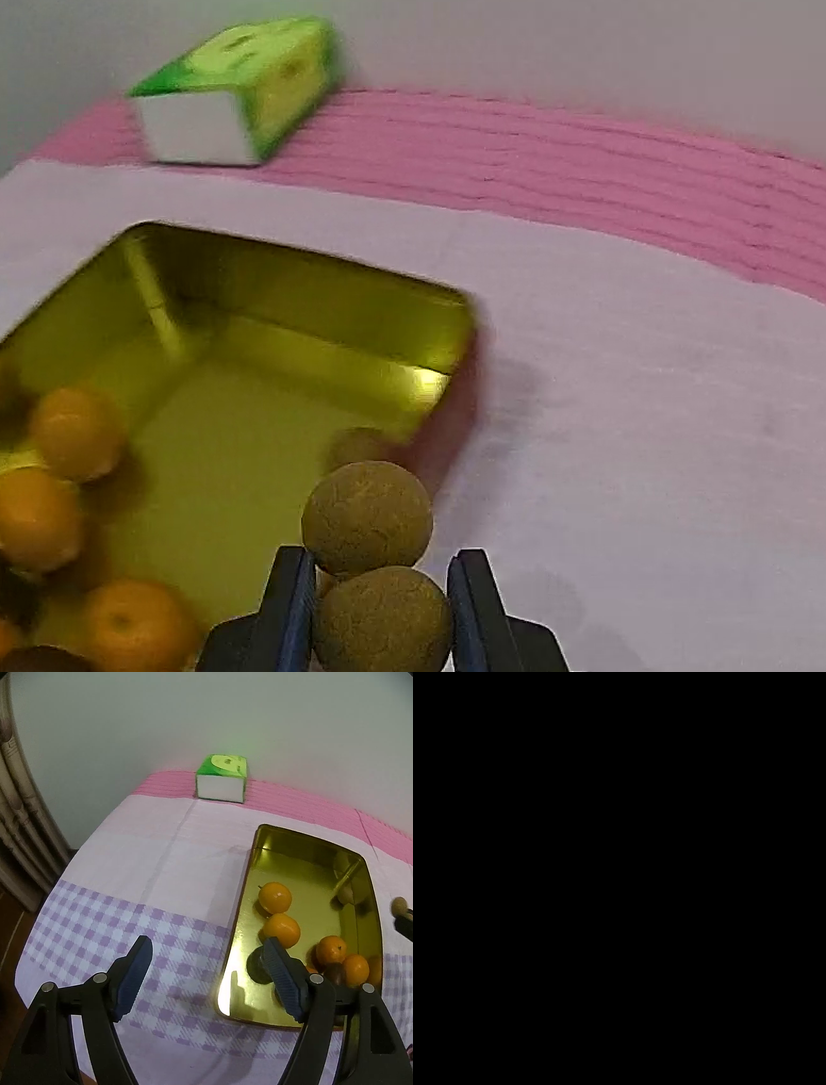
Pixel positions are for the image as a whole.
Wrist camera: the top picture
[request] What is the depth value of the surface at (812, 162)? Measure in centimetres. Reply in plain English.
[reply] 36.4 cm.
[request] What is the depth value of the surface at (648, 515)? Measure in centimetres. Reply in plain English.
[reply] 20.8 cm.
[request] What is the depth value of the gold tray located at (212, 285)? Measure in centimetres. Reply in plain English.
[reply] 29.0 cm.
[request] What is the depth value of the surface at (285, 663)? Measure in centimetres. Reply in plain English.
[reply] 8.1 cm.
